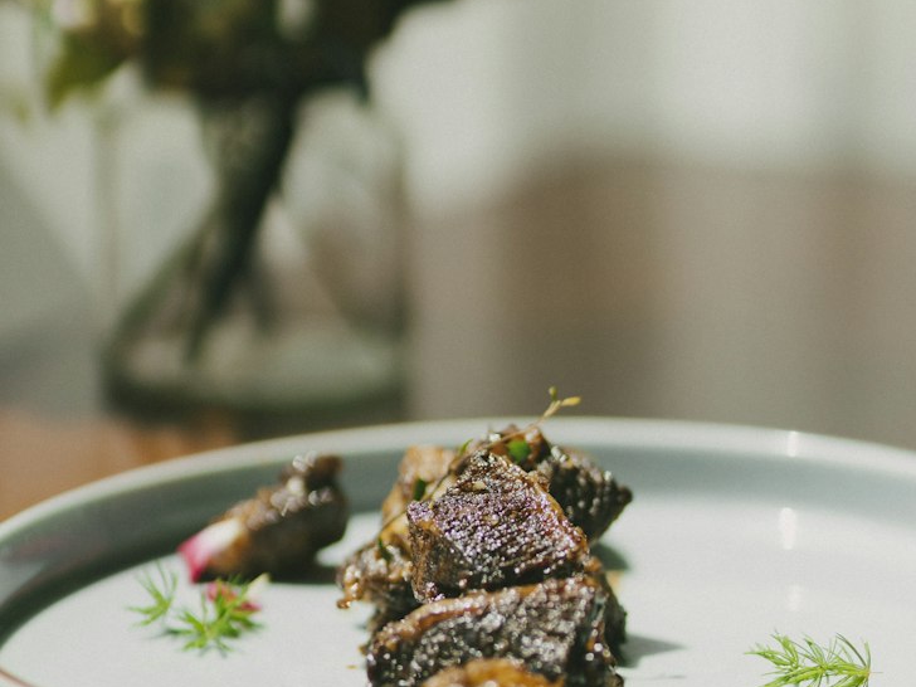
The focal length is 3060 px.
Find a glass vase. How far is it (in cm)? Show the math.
Position in the image: (253, 262)
Edge pixels: (204, 107), (306, 428)
Apparent span = √((306 - 204)² + (428 - 107)²) = 337 px
Physical span ≈ 11.7 cm
Distance = focal length · physical span / apparent span = 3060 · 11.7 / 337 = 106.2 cm
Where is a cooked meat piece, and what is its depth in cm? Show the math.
Position in the image: (495, 634)
Edge pixels: (369, 658), (607, 639)
Apparent span = √((607 - 369)² + (658 - 639)²) = 239 px
Physical span ≈ 5.5 cm
Distance = focal length · physical span / apparent span = 3060 · 5.5 / 239 = 70.4 cm
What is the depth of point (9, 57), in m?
1.20
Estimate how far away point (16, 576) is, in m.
0.79
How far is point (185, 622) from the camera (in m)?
0.79
